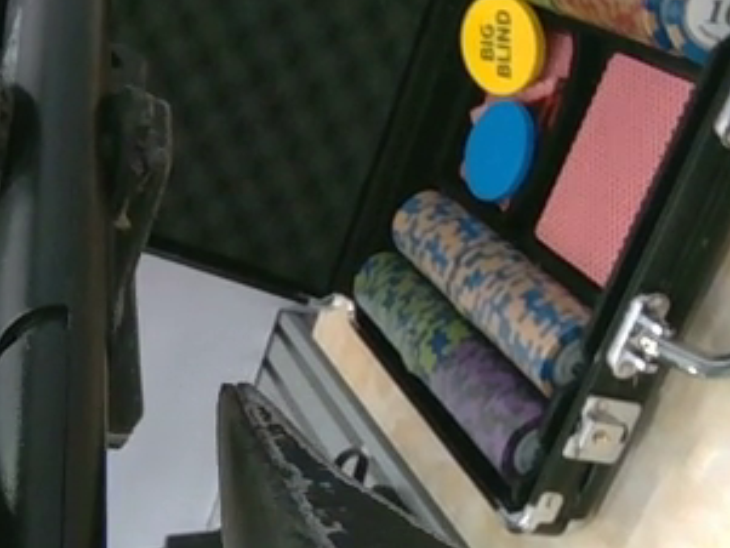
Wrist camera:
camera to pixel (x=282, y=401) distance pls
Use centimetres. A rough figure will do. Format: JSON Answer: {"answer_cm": 78}
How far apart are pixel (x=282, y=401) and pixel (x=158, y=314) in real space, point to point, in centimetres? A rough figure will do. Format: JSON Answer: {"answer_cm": 11}
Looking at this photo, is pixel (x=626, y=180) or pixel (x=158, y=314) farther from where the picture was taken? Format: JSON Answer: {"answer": "pixel (x=158, y=314)"}
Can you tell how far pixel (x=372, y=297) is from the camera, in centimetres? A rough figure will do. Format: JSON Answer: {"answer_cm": 59}
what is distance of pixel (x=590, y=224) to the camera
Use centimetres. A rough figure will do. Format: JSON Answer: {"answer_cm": 48}
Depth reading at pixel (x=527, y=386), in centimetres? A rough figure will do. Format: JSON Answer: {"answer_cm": 48}
